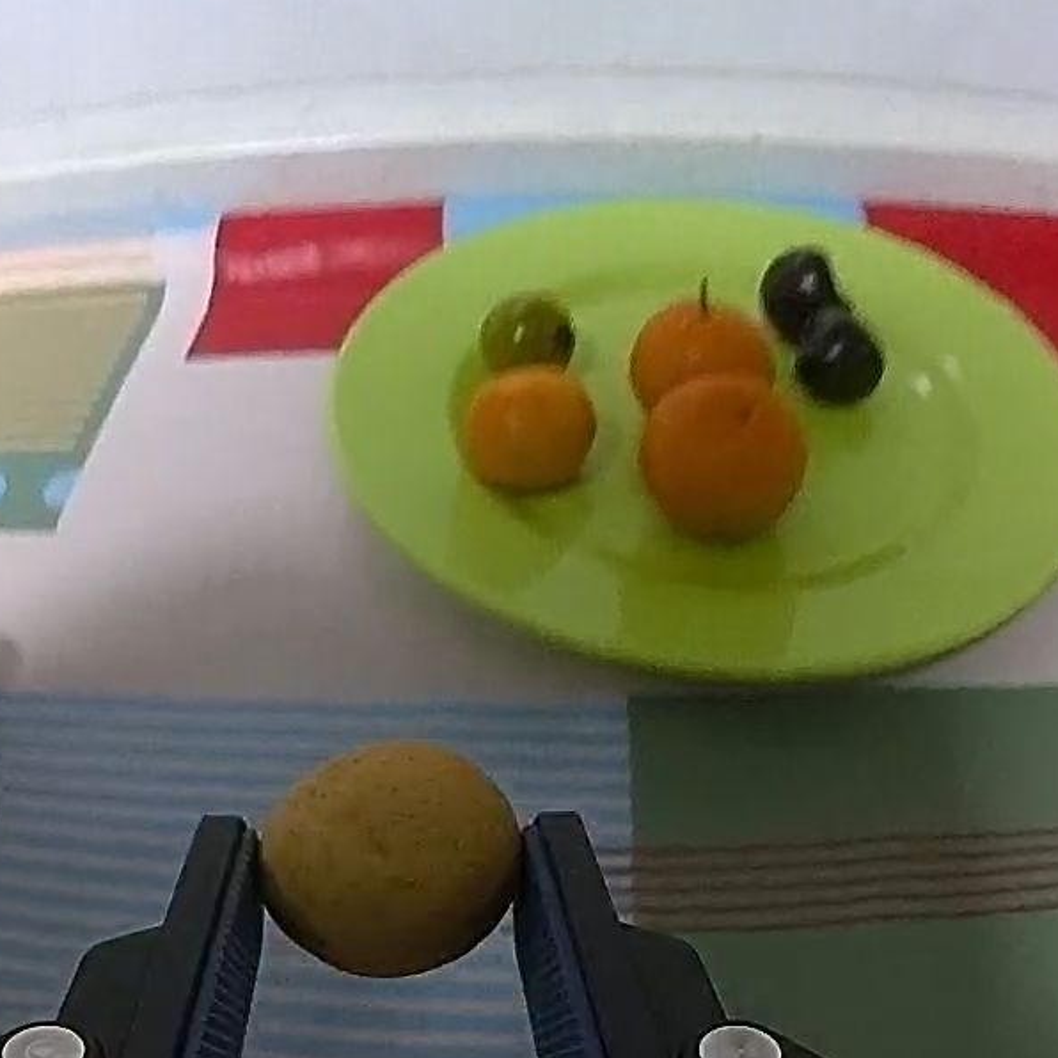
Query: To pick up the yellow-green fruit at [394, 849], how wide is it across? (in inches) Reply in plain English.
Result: To fit around the yellow-green fruit at [394, 849], the fingers should spread 1.0 in.
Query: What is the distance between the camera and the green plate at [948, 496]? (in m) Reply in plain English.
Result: Seen from the camera, the green plate at [948, 496] lies at a depth of 0.258 m.
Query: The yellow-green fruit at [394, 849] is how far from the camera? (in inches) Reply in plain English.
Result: The yellow-green fruit at [394, 849] is at a depth of 4.3 in.
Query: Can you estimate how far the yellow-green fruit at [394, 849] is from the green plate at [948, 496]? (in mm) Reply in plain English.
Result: The estimated distance from the yellow-green fruit at [394, 849] to the green plate at [948, 496] is 213 mm.
